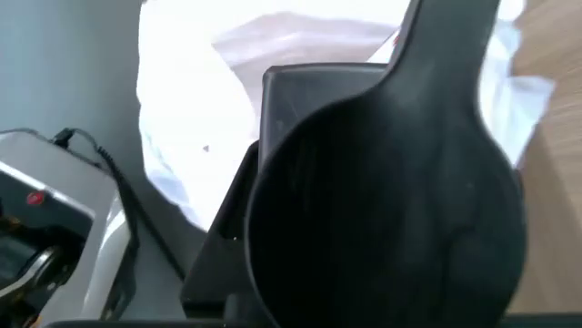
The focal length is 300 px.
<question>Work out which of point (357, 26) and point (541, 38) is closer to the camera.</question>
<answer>point (357, 26)</answer>
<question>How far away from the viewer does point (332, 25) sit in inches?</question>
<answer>10.4</answer>
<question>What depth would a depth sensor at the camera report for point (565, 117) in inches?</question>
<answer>15.1</answer>
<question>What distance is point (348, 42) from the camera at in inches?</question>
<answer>10.7</answer>
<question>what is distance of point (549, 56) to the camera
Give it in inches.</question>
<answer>14.9</answer>
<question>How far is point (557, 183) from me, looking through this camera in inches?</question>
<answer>16.3</answer>
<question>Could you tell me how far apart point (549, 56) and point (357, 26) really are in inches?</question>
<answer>11.7</answer>
